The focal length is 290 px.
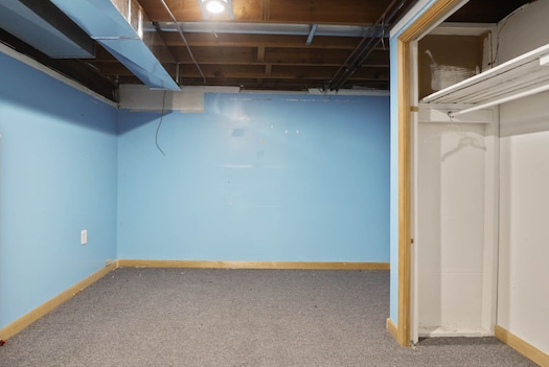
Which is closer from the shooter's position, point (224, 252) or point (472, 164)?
point (472, 164)

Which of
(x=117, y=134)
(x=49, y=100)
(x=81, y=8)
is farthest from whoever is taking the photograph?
(x=117, y=134)

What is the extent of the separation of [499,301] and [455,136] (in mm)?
1204

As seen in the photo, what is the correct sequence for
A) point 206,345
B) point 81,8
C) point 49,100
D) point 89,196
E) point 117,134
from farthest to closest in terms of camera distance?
point 117,134 > point 89,196 > point 49,100 > point 206,345 > point 81,8

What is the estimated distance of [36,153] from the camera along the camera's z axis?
2152 mm

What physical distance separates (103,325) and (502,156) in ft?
10.3

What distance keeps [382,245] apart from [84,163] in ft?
11.5

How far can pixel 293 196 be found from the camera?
3620mm

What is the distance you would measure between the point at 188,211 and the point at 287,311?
173 centimetres

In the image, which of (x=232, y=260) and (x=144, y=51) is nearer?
(x=144, y=51)

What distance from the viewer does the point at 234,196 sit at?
141 inches

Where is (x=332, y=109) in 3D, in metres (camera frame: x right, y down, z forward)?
(0.70, -0.93, 3.65)

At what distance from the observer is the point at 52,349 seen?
1803mm

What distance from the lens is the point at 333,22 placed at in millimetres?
2073

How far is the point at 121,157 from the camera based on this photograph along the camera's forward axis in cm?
349

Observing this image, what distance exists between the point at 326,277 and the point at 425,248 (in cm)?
141

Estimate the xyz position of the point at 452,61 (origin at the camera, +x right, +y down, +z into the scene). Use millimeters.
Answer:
(1297, -902, 2212)

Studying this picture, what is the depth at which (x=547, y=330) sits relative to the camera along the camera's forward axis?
73.6 inches

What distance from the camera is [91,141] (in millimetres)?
2911

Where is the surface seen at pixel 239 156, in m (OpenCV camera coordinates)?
(-0.44, -0.34, 3.56)

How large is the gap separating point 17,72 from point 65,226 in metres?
1.32

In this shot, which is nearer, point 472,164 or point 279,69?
point 472,164

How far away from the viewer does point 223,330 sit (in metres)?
2.13
